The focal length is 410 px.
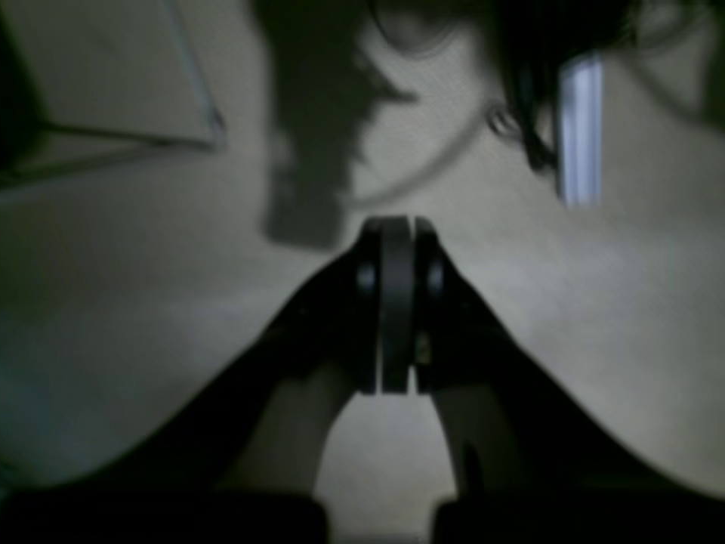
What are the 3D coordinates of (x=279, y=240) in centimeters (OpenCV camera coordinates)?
(-4.8, -1.9, 24.9)

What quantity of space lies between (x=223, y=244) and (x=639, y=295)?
258 mm

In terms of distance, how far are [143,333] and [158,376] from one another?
37 millimetres

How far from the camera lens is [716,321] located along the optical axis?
0.241 meters

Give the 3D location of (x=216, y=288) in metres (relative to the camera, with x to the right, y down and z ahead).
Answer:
(-0.092, 0.011, 0.271)

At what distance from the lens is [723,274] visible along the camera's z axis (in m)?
0.227

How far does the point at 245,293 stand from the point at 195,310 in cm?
3.8

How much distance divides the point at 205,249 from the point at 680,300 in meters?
0.295

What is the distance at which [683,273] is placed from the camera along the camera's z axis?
231mm

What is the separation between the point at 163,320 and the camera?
28.8cm

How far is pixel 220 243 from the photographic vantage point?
255 millimetres

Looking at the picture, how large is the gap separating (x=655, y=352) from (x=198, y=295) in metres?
0.304

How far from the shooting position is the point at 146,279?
274 millimetres

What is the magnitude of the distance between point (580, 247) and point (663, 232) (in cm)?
4.6

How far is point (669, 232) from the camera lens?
22.1 cm

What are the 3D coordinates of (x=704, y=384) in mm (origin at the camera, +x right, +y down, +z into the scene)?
(238, 79, 264)

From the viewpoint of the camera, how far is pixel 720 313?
23.8cm

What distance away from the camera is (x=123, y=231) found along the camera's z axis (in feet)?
0.851
